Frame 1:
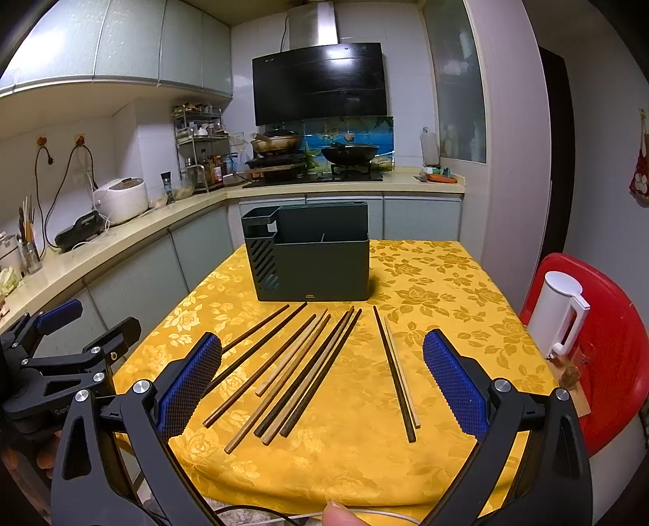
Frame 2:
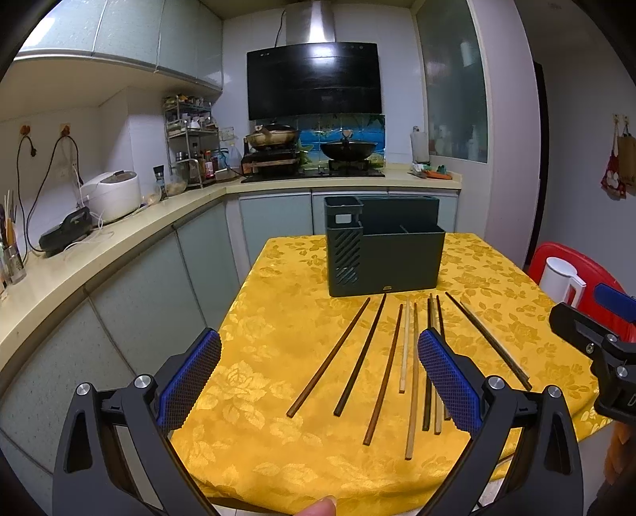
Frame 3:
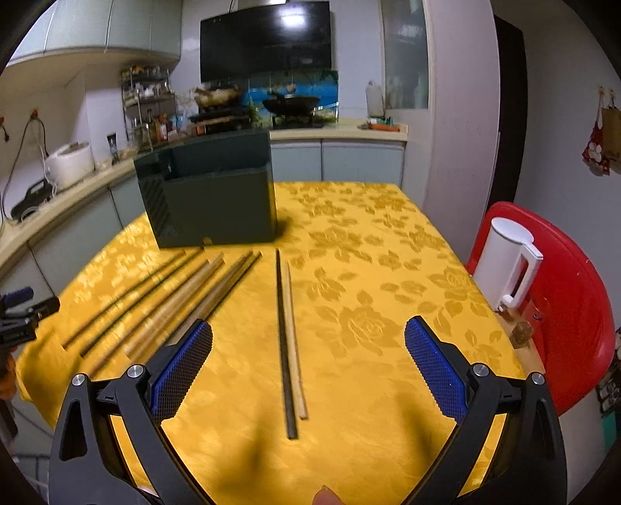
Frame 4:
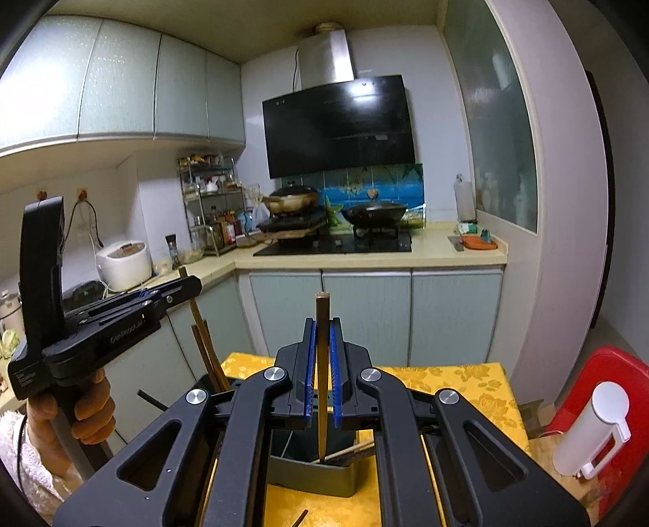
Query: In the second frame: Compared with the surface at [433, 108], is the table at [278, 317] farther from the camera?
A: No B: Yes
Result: A
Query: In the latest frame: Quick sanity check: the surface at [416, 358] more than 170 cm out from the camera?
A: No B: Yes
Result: A
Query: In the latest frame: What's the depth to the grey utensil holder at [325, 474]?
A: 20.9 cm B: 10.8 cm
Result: A
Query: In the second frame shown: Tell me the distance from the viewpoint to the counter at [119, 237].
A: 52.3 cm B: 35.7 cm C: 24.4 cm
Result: A
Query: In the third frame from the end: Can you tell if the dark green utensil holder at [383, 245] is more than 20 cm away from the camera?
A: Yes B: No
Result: A
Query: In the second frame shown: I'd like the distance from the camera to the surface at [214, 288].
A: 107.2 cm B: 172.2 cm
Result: A
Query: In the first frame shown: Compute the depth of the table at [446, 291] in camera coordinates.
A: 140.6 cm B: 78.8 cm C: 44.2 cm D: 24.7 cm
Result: C
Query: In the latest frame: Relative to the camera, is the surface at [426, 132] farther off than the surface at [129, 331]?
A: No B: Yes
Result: B
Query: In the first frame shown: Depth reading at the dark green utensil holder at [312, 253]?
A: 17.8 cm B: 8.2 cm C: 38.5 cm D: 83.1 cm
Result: C
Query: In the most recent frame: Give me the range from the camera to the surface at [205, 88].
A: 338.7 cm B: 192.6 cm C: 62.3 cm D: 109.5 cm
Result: D
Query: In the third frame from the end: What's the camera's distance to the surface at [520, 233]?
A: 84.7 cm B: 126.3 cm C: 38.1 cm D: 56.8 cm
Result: A
